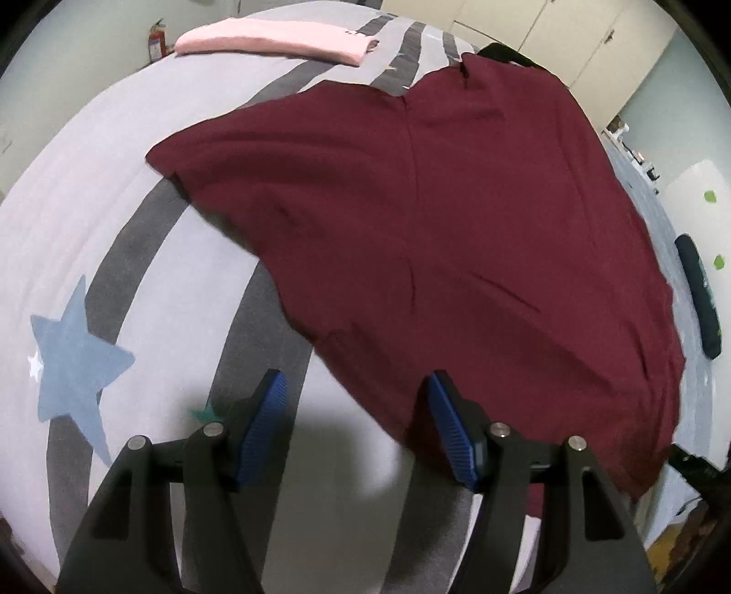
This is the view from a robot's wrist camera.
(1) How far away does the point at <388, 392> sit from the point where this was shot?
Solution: 11.7 cm
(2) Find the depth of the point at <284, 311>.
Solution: 12.7 cm
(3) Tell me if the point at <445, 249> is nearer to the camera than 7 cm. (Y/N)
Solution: N
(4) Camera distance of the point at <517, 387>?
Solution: 12.4 cm
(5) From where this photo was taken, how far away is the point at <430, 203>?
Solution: 16.1 cm
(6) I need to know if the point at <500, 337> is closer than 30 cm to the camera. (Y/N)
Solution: Y
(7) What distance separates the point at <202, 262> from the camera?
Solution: 13.3 cm
